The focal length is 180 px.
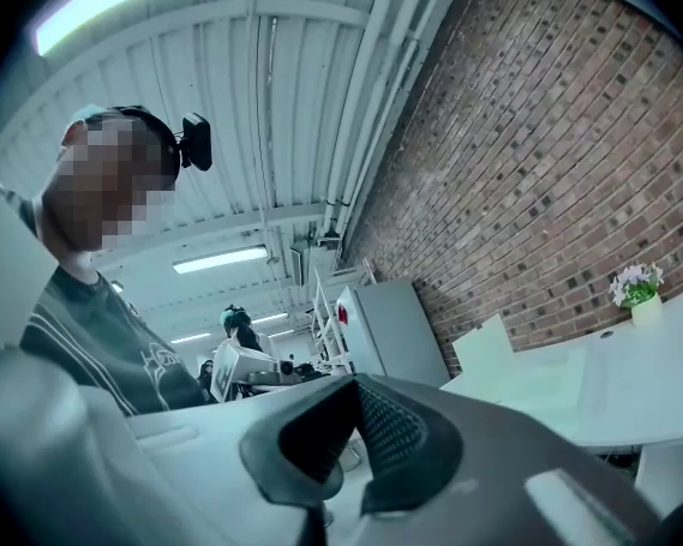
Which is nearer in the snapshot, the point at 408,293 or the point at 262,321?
the point at 408,293

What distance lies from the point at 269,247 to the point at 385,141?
198.9 cm

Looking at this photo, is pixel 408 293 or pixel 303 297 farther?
pixel 303 297

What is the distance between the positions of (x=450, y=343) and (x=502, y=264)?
0.703 m

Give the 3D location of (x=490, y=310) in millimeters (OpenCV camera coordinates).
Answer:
(845, 202, 831)

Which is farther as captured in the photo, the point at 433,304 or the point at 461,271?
the point at 433,304

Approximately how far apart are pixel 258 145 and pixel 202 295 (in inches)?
120.05

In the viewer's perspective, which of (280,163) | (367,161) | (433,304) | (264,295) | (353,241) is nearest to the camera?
(433,304)

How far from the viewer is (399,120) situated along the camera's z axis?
119.2 cm

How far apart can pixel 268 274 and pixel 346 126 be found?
2.843 meters

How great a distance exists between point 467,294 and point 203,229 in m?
2.587

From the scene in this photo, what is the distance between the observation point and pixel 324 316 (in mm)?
2584

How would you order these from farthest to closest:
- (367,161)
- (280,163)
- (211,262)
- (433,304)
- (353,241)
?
1. (353,241)
2. (211,262)
3. (280,163)
4. (367,161)
5. (433,304)

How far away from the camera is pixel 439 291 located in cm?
119.6

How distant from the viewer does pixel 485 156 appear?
0.691m

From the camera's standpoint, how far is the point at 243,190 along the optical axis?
1753 mm

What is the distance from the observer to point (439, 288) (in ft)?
3.913

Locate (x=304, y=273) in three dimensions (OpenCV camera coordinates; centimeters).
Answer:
(-65.6, -0.3, 316.7)

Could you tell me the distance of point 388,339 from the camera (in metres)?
1.142

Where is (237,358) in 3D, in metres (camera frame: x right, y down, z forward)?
(-0.123, 0.097, 0.184)

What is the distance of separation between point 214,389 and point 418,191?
1473mm

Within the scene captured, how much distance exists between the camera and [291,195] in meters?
2.044

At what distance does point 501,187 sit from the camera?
66.5cm
